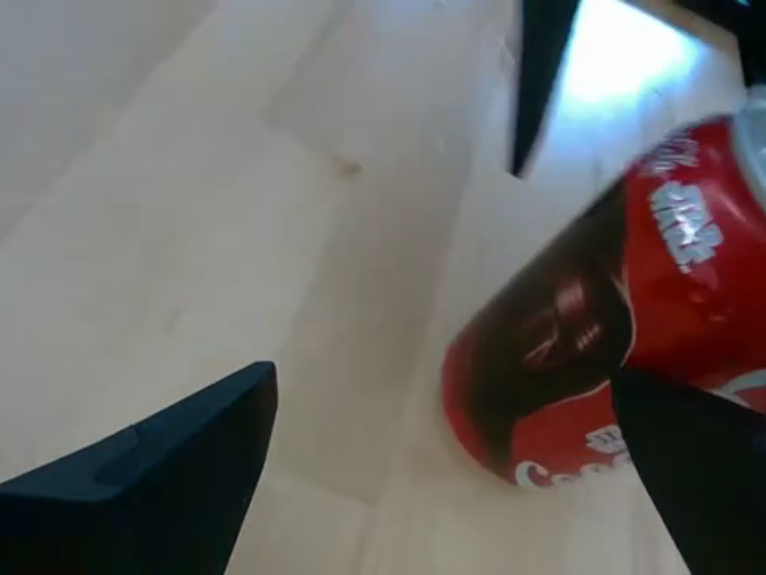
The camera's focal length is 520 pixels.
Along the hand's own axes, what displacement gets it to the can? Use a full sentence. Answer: The three-part move needed to put the fingertips on the can is 0.044 m right, 0.028 m up and 0.014 m back.
